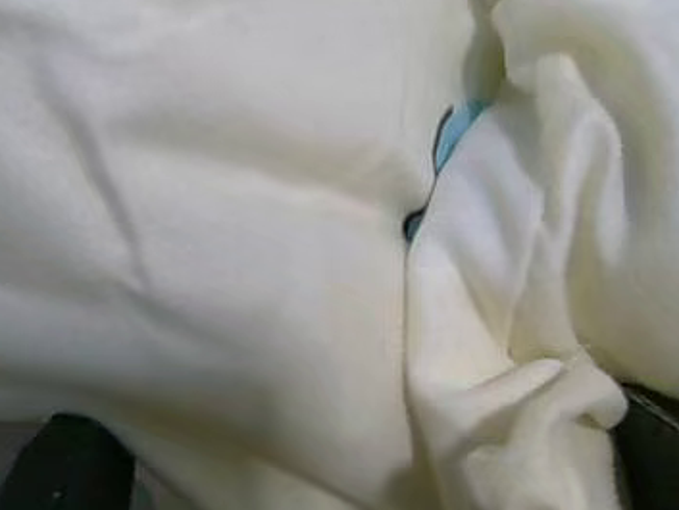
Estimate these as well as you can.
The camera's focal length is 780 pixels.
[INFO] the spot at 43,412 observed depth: 89 mm.
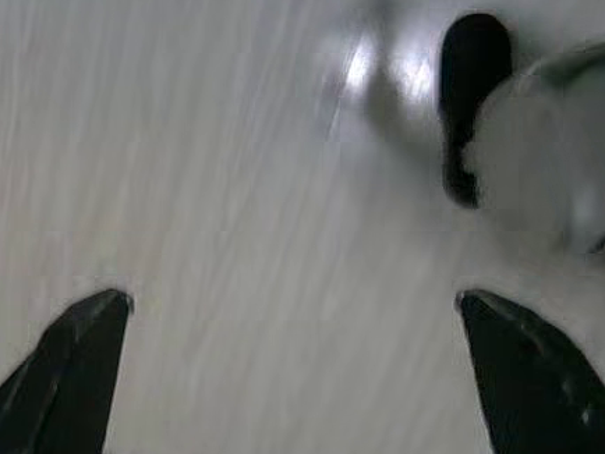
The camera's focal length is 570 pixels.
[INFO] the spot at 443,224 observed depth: 594 mm.
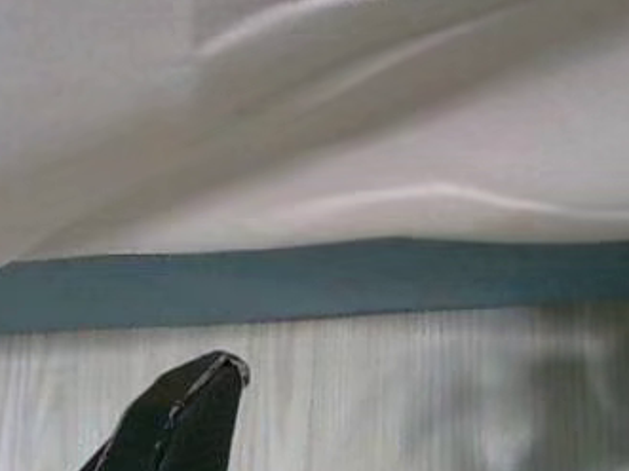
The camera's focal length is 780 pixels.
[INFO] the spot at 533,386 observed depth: 413 mm.
